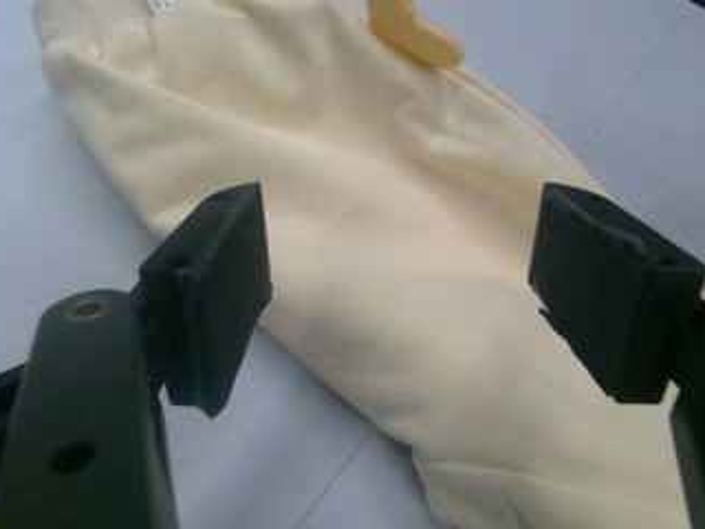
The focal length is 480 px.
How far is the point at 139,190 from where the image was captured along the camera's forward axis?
0.169 m

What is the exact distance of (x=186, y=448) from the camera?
15.1 centimetres

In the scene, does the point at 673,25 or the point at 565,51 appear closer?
the point at 565,51

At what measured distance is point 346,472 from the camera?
156 millimetres

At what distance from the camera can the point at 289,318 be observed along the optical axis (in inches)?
6.39

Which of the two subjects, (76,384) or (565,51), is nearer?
(76,384)

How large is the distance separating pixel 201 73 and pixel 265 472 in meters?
0.146

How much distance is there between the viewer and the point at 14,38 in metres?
0.228

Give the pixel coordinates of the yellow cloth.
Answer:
(386, 221)

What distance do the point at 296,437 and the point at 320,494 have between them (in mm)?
19

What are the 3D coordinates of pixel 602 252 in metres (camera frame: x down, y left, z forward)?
(-0.002, -0.047, 0.088)

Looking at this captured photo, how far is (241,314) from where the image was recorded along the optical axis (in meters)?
0.098

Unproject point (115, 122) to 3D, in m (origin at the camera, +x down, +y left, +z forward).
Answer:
(-0.050, 0.083, 0.170)

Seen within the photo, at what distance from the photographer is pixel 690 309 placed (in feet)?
0.250

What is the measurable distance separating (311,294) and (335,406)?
0.134 feet

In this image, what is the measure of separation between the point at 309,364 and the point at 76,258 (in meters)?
0.094

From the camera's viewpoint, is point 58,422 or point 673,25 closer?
point 58,422

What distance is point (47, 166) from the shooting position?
195 millimetres
